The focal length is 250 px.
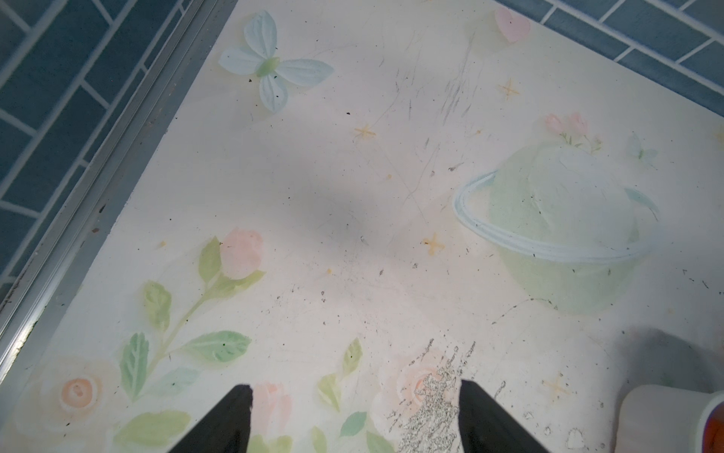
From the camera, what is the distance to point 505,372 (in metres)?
0.256

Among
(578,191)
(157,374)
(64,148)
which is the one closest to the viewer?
(157,374)

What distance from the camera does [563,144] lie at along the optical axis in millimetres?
320

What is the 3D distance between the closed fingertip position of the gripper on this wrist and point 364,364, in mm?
155

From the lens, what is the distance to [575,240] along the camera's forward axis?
11.66 inches

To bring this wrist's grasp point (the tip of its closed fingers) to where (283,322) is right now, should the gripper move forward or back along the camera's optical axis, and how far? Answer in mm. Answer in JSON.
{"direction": "forward", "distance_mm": 140}

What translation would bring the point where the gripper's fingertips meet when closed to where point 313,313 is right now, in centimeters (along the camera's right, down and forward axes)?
(-3.9, 1.3, 14.5)

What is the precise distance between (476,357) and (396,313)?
0.092 metres

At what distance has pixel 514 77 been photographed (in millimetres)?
329

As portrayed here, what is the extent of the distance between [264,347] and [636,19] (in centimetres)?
57.6

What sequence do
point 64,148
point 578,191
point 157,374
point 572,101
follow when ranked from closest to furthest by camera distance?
point 157,374
point 64,148
point 578,191
point 572,101

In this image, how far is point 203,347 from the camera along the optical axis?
8.80 inches

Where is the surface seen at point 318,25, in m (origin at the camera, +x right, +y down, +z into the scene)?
(-0.041, -0.240, 0.300)

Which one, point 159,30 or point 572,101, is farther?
point 572,101

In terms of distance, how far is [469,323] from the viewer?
26.0 centimetres

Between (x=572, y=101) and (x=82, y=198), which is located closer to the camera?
(x=82, y=198)

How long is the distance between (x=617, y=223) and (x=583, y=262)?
74 mm

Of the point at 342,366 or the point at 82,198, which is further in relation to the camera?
the point at 82,198

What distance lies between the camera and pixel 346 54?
29.8cm

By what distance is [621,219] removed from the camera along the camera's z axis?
1.022ft

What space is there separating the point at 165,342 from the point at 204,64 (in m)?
0.265

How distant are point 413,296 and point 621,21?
439mm

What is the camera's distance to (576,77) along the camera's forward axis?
0.345 meters

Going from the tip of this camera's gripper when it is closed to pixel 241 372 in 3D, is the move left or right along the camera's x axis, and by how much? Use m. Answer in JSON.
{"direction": "left", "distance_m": 0.099}

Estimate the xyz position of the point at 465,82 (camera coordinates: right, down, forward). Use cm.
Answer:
(13.9, -18.6, 31.5)

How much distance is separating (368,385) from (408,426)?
0.051 m

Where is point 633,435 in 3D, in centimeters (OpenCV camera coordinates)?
(27.5, 17.6, 24.7)
